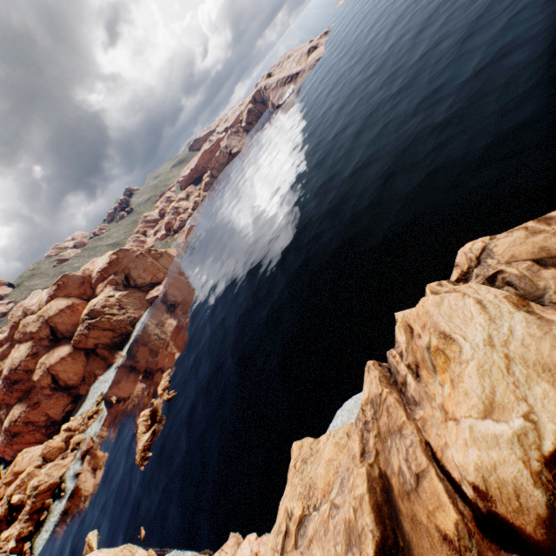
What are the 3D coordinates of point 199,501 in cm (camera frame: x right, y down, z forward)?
(-911, 2593, 3222)

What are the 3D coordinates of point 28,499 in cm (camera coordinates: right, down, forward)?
(-5450, 4843, 6066)

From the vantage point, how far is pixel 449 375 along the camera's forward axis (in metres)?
7.92

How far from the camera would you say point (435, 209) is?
99.7 feet

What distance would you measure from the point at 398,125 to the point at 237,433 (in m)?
51.4

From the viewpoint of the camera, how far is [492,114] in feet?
105

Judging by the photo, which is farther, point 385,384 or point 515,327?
point 385,384

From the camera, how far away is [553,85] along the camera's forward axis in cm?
2812

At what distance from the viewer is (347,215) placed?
4191cm

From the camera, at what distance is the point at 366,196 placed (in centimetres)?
4109

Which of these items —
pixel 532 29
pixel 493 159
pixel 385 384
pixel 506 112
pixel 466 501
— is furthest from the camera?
pixel 532 29

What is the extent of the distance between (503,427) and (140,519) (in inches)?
1971

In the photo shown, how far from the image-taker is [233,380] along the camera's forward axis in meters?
40.2

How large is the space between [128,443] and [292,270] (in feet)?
152

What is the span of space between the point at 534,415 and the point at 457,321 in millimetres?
2819

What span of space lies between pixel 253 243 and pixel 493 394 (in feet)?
190

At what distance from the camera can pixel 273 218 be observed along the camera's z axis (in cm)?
6219

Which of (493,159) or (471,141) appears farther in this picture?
(471,141)

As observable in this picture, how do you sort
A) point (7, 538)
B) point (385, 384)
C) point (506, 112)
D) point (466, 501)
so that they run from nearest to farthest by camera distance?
point (466, 501) < point (385, 384) < point (506, 112) < point (7, 538)

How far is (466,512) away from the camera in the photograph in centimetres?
648

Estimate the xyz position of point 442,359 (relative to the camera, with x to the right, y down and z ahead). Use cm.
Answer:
(507, 250, 855)

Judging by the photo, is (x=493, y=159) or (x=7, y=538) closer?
(x=493, y=159)

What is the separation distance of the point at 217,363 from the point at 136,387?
33.6m
